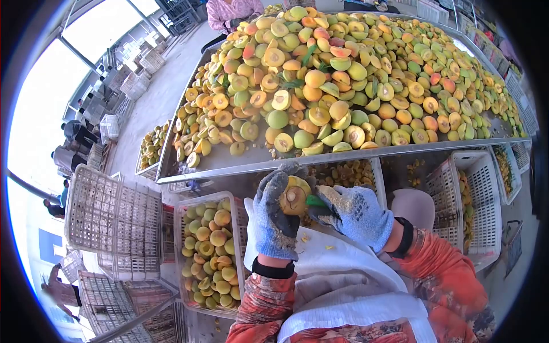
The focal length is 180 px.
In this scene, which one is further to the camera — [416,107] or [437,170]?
[437,170]

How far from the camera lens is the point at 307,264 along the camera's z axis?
0.382 m

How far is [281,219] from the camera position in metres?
0.252

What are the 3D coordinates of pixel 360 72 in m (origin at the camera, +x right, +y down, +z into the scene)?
(0.266, -0.328, 0.437)

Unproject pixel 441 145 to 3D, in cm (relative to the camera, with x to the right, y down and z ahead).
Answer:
(51.2, -9.5, 35.5)

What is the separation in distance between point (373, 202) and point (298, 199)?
119 millimetres

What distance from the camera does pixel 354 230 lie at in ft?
0.754

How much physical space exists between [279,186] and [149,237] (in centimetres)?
83.6

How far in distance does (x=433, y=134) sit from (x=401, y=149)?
0.554ft

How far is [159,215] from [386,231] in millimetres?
973

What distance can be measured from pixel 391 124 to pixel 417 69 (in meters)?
0.371

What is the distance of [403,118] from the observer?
1.406ft

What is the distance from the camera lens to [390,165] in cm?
78.8

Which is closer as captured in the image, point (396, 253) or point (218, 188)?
point (396, 253)

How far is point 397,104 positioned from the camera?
1.442ft

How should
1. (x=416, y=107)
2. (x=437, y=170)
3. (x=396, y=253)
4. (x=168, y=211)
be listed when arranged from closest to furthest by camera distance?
(x=396, y=253) < (x=416, y=107) < (x=437, y=170) < (x=168, y=211)

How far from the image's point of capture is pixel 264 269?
25.1 cm

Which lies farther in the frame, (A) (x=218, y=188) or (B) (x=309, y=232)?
(A) (x=218, y=188)

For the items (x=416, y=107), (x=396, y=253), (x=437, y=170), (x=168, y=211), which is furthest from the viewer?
(x=168, y=211)

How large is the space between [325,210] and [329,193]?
28 millimetres

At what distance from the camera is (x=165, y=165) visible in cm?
73.0

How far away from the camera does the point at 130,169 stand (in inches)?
67.72

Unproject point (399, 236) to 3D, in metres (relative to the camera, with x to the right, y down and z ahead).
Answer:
(0.188, 0.092, 0.208)
